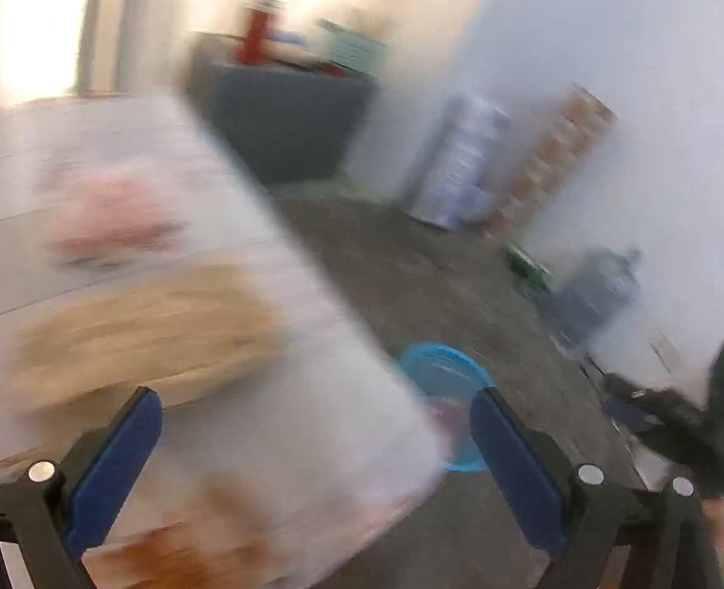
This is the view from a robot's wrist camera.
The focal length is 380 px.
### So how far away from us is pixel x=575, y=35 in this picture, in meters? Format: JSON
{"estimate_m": 1.121}

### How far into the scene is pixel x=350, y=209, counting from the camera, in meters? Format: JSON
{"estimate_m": 1.282}

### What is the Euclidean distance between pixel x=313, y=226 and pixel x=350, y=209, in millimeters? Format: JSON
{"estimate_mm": 199}

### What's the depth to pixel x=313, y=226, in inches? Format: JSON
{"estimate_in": 44.7}

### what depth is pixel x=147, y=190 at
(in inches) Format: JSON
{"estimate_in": 11.6}

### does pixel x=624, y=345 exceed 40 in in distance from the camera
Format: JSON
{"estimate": true}

